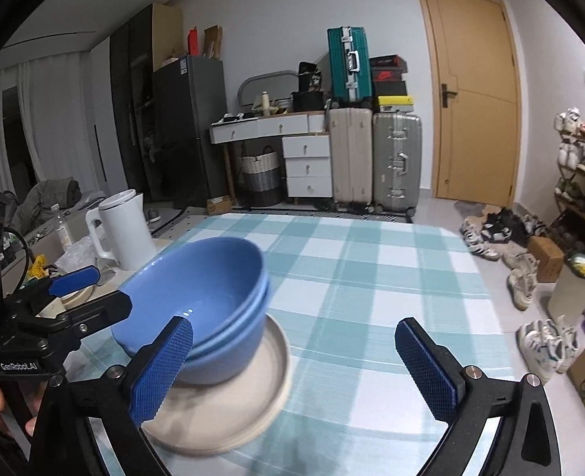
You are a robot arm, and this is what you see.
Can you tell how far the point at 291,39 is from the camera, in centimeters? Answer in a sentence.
The point at 291,39 has a depth from the camera of 192cm.
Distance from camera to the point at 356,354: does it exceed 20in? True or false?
false
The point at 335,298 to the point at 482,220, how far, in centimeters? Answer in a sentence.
The actual distance between the point at 335,298 and the point at 482,220 is close to 208cm.
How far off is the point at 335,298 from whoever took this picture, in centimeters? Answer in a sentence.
Looking through the camera, the point at 335,298 is about 41cm away.
